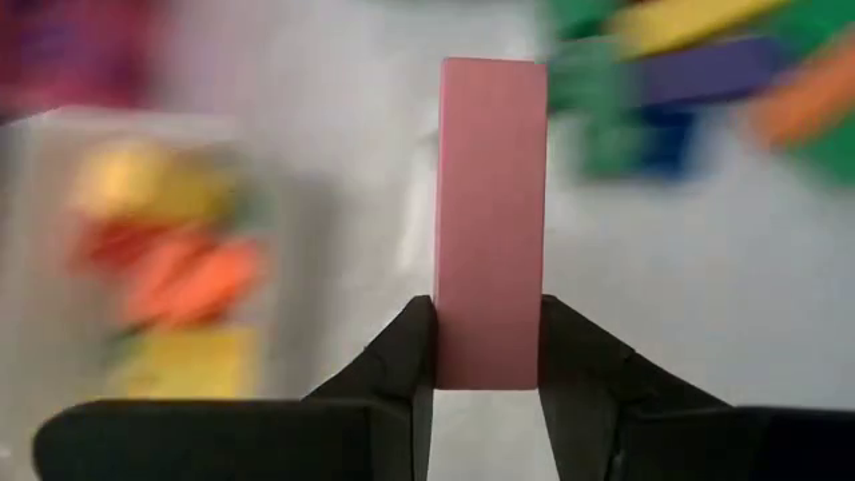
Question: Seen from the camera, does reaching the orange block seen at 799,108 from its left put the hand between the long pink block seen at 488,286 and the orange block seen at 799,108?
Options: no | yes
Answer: yes

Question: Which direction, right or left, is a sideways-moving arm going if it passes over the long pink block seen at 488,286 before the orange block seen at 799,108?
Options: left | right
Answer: right

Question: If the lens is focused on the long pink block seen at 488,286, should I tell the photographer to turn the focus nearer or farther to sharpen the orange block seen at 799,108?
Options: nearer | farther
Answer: farther

